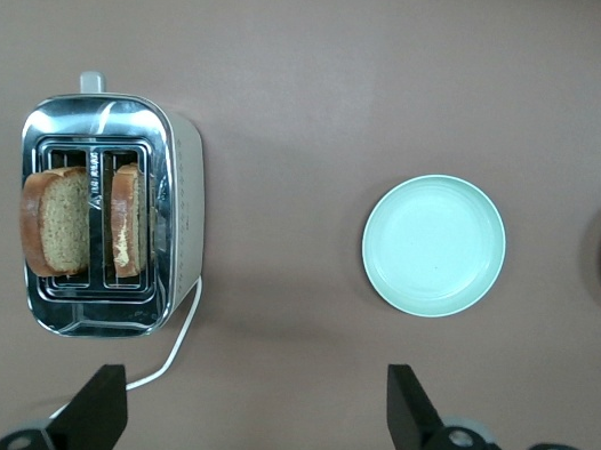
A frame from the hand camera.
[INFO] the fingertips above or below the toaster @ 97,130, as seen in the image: below
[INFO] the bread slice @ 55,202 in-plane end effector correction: 21 cm to the left / 4 cm up
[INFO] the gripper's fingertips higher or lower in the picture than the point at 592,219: lower
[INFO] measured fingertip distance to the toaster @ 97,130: 35 cm
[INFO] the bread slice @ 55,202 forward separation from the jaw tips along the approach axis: 26 cm
